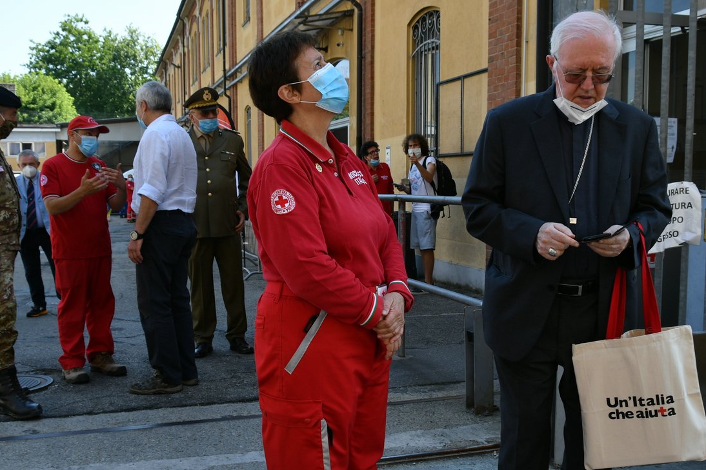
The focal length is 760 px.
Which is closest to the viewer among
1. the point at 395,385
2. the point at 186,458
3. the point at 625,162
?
the point at 625,162

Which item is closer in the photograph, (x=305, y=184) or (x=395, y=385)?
(x=305, y=184)

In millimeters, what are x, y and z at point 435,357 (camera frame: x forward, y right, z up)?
(6102, 664, -990)

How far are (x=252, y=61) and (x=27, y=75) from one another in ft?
254

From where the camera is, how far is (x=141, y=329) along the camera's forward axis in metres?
7.46

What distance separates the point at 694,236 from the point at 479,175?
169 cm

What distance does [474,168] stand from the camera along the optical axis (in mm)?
2815

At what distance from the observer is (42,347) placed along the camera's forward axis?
6.59 m

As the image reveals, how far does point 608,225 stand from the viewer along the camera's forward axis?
8.63 ft

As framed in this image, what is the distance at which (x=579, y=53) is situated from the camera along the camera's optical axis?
2535 millimetres

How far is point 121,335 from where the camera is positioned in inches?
280

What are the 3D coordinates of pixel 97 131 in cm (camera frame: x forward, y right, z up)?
(561, -188, 76)

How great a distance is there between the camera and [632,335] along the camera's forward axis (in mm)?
2545

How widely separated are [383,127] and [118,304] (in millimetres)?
5535

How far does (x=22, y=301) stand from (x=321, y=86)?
26.0ft

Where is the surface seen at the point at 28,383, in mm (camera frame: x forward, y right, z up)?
(5367, -2314, -1062)

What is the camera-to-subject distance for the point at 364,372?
2453 millimetres

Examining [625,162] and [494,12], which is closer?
[625,162]

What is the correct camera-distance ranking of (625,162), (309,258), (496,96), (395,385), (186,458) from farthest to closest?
(496,96)
(395,385)
(186,458)
(625,162)
(309,258)

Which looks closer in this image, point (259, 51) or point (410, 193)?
point (259, 51)

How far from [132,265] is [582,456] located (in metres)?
12.0

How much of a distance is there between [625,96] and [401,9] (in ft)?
26.5

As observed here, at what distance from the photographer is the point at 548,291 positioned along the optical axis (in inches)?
104
